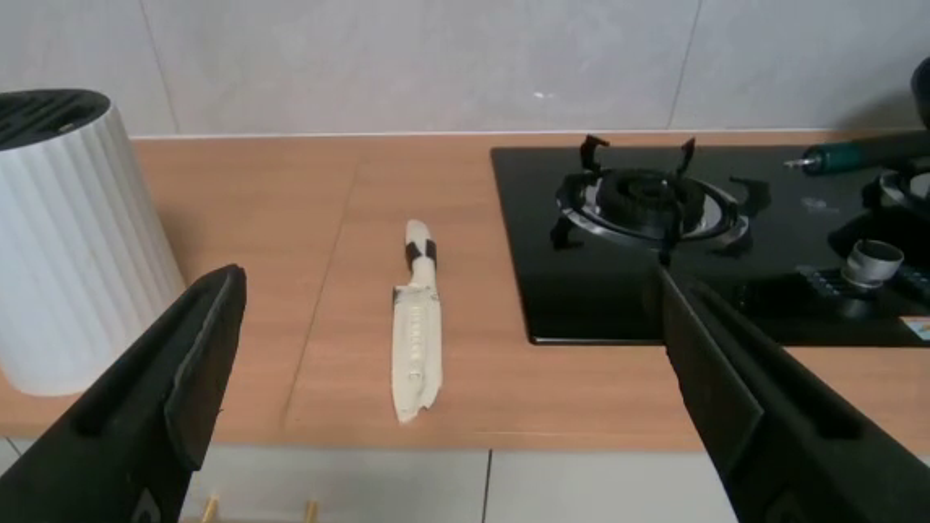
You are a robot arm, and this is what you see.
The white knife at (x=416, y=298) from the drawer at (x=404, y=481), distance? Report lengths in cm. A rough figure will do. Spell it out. sixteen centimetres
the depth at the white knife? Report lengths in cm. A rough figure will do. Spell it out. forty-nine centimetres
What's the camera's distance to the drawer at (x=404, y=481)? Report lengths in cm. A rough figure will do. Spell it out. forty-seven centimetres
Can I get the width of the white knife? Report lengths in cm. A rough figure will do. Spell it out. four centimetres
